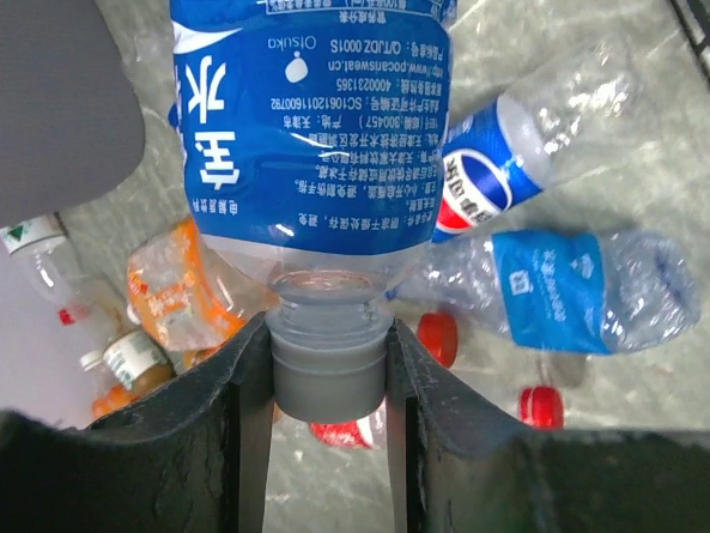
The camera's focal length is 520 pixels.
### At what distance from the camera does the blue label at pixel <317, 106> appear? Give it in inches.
About 3.6 inches.

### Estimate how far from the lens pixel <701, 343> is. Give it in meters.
About 0.300 meters.

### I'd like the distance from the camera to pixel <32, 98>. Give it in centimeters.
About 41.4 centimeters.

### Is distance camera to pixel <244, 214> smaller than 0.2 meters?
Yes.

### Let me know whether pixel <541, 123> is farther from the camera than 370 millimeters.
No.

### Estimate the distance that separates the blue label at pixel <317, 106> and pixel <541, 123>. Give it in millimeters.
About 207 millimeters.

